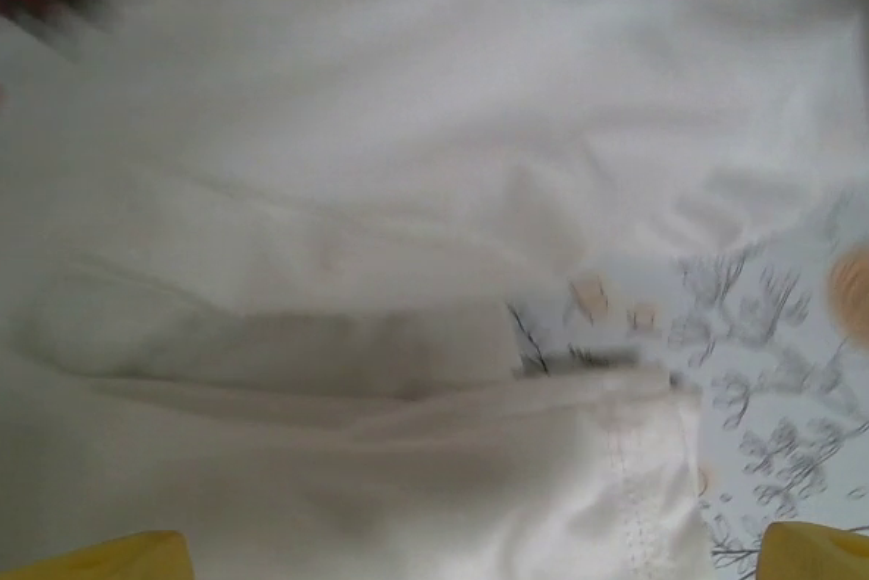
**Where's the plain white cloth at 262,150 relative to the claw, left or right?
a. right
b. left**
b

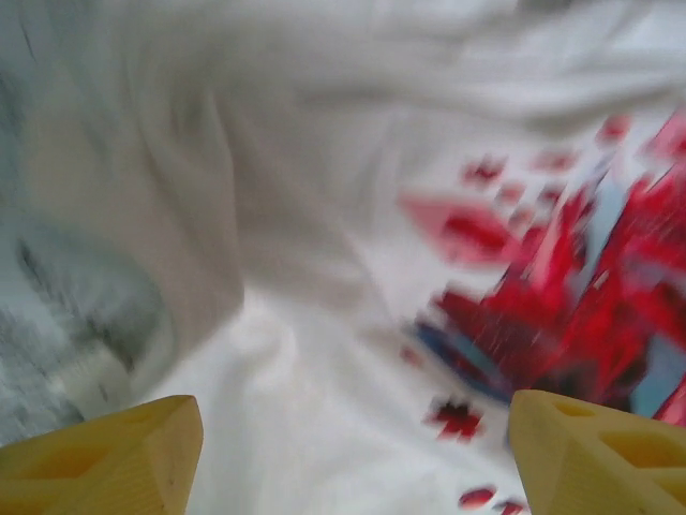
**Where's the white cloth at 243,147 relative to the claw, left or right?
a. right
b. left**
b

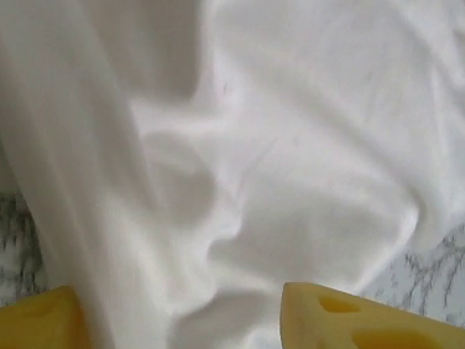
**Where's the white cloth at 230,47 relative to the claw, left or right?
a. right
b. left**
a

